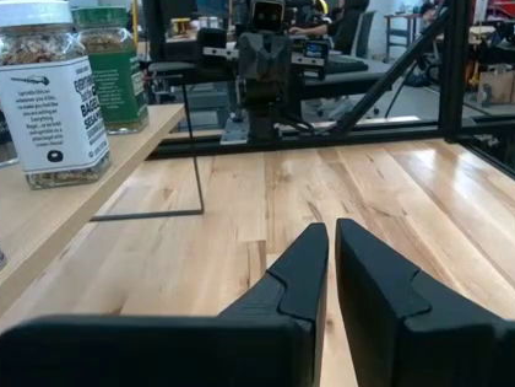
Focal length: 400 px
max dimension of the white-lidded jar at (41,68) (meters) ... 0.107
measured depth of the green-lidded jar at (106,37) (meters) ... 0.352
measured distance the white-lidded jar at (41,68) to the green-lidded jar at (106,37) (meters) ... 0.146
